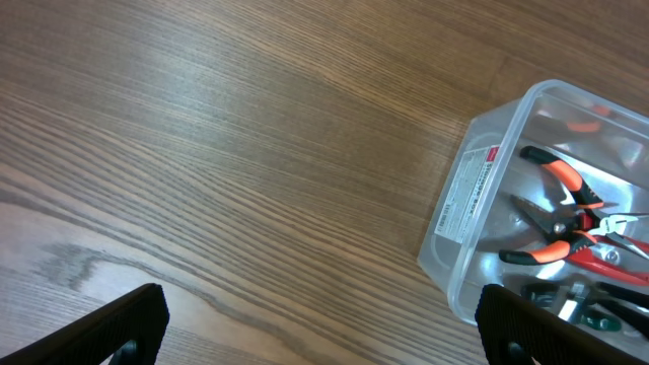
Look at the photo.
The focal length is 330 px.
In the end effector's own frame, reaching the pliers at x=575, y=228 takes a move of 25.1 centimeters to the right, 11.1 centimeters down and 20.3 centimeters forward.
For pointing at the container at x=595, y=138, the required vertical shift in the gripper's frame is down.
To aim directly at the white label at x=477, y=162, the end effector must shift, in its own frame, down.
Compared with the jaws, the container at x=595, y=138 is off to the right.
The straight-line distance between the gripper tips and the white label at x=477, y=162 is 21.2 centimeters.
